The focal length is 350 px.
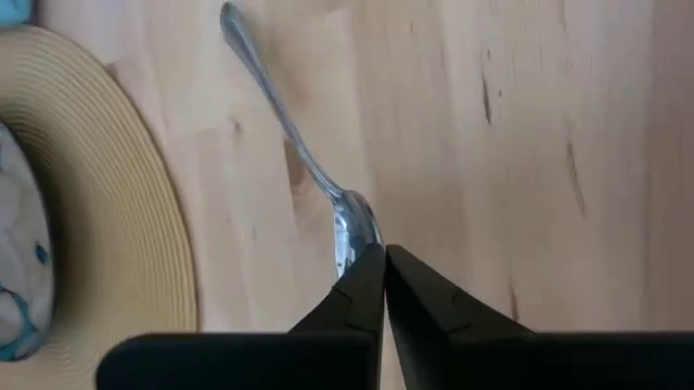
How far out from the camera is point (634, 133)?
125 mm

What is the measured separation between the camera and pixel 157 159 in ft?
0.72

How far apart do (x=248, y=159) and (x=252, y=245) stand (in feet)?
0.16

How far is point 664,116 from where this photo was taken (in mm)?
122

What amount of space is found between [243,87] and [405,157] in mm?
98

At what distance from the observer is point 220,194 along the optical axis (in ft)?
0.67

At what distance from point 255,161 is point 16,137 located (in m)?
0.23

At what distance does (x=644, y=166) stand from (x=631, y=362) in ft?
0.40

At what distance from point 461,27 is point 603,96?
60mm

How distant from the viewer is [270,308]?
201 mm

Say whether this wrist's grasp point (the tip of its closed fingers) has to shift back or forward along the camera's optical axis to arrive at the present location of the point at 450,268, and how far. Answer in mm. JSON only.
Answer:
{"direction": "forward", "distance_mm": 48}

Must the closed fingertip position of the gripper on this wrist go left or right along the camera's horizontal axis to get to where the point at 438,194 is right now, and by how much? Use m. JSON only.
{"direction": "right", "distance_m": 0.029}

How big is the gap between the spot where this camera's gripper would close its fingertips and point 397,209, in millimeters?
58

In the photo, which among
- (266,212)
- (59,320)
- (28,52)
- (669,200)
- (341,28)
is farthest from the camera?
(59,320)

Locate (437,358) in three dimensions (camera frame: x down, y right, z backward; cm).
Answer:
(2.8, 1.5, -6.1)

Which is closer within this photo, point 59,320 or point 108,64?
point 108,64

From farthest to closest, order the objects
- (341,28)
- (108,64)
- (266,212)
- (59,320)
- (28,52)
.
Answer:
(59,320) > (28,52) > (108,64) > (266,212) > (341,28)

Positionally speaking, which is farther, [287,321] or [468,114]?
[287,321]

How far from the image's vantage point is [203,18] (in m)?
0.20

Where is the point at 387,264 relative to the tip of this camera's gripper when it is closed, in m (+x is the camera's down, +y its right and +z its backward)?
(-0.001, -0.001, 0.018)

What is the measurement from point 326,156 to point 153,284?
6.18 inches

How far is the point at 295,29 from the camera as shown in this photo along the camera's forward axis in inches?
6.83

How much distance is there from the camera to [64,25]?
0.797 feet

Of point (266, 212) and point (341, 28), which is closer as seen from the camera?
point (341, 28)

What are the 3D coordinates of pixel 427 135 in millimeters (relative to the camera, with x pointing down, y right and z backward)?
(-28, 34, -155)

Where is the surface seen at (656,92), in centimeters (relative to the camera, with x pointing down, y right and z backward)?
(-3.7, 10.7, -12.2)

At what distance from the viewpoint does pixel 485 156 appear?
0.15 m
